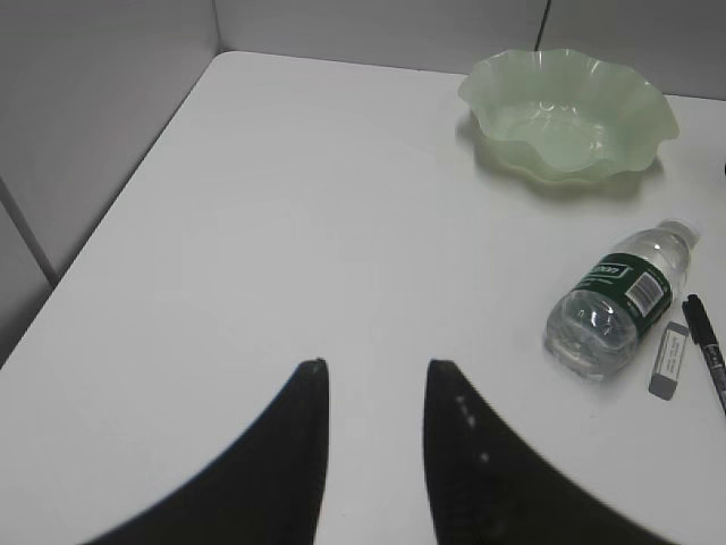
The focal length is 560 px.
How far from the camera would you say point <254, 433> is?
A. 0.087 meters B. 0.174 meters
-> A
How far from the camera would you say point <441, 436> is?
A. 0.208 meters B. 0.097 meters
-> B
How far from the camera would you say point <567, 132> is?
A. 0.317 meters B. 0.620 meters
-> B
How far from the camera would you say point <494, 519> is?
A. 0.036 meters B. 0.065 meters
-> B
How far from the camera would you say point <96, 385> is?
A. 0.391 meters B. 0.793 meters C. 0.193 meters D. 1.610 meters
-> A
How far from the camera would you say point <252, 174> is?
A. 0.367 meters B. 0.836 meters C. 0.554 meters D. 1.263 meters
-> C
